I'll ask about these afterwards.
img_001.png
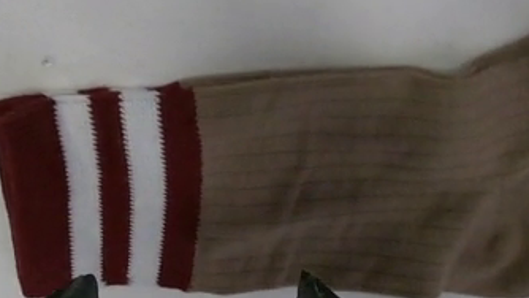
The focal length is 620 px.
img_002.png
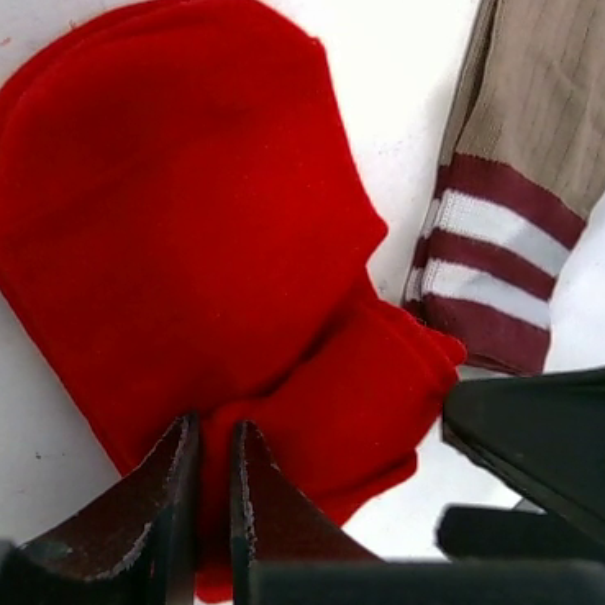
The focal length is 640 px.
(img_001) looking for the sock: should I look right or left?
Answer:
Right.
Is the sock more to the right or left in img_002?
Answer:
Left.
